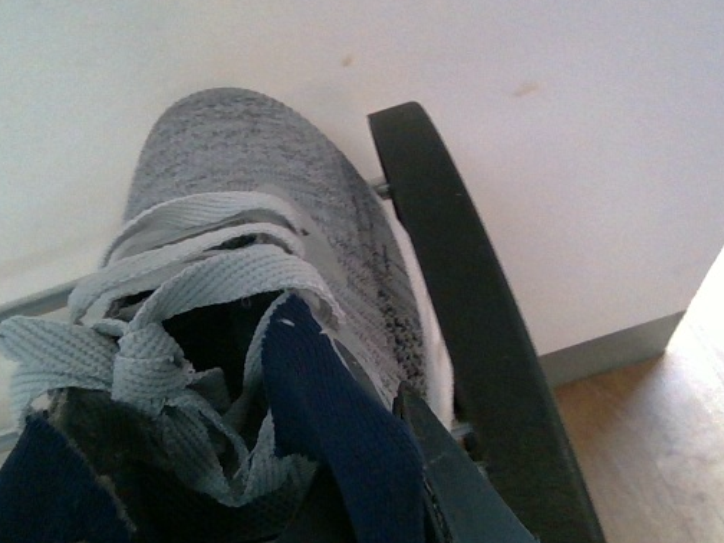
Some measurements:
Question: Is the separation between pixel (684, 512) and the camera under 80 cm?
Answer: yes

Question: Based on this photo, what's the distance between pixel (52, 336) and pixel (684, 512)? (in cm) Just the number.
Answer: 64.7

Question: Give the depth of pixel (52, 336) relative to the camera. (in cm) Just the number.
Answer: 8.0

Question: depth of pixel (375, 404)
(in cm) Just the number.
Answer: 7.5

